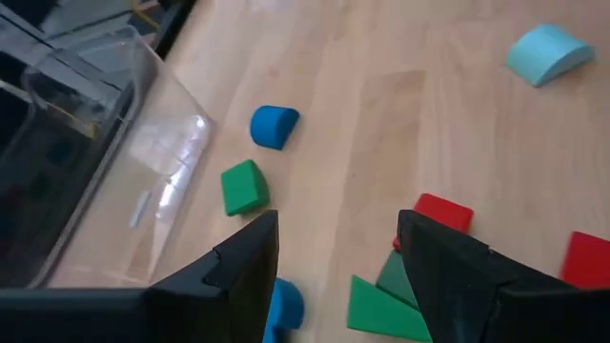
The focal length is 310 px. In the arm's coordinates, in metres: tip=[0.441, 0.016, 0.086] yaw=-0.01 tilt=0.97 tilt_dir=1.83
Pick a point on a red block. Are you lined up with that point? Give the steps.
Red block: pixel (585, 271)
Where the gripper would land if it went straight down: (376, 277)
Error right in the picture ≈ 0.094 m
Error up in the picture ≈ -0.006 m
Picture right, in the arm's axes = (cos(yaw), sin(yaw)) = (cos(-0.01), sin(-0.01)) = (1.000, -0.010)
Picture up, in the arm's axes = (-sin(yaw), cos(yaw)) = (0.010, 1.000)
Move = error right × picture right + error up × picture up = 0.094 × (1.000, -0.010) + (-0.006) × (0.010, 1.000) = (0.094, -0.007) m
New position = tip + move = (0.441, 0.016) + (0.094, -0.007) = (0.535, 0.009) m
Length of the move = √(0.094² + (-0.007)²) = 0.094 m
Lined up (within 0.02 m)? 0.094 ≥ 0.02, so no
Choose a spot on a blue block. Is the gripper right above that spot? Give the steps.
Blue block: pixel (274, 119)
Where the gripper would land if it went straight down: (376, 277)
Error right in the picture ≈ -0.066 m
Error up in the picture ≈ 0.132 m
Picture right, in the arm's axes = (cos(yaw), sin(yaw)) = (cos(-0.01), sin(-0.01)) = (1.000, -0.010)
Picture up, in the arm's axes = (-sin(yaw), cos(yaw)) = (0.010, 1.000)
Move = error right × picture right + error up × picture up = -0.066 × (1.000, -0.010) + 0.132 × (0.010, 1.000) = (-0.065, 0.133) m
New position = tip + move = (0.441, 0.016) + (-0.065, 0.133) = (0.376, 0.149) m
Length of the move = √((-0.065)² + 0.133²) = 0.148 m
Lined up (within 0.02 m)? 0.148 ≥ 0.02, so no
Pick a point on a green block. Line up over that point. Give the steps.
Green block: pixel (242, 179)
Where the gripper would land if it went straight down: (376, 277)
Error right in the picture ≈ -0.092 m
Error up in the picture ≈ 0.081 m
Picture right, in the arm's axes = (cos(yaw), sin(yaw)) = (cos(-0.01), sin(-0.01)) = (1.000, -0.010)
Picture up, in the arm's axes = (-sin(yaw), cos(yaw)) = (0.010, 1.000)
Move = error right × picture right + error up × picture up = -0.092 × (1.000, -0.010) + 0.081 × (0.010, 1.000) = (-0.091, 0.082) m
New position = tip + move = (0.441, 0.016) + (-0.091, 0.082) = (0.350, 0.098) m
Length of the move = √((-0.091)² + 0.082²) = 0.122 m
Lined up already (within 0.02 m)? 0.122 ≥ 0.02, so no
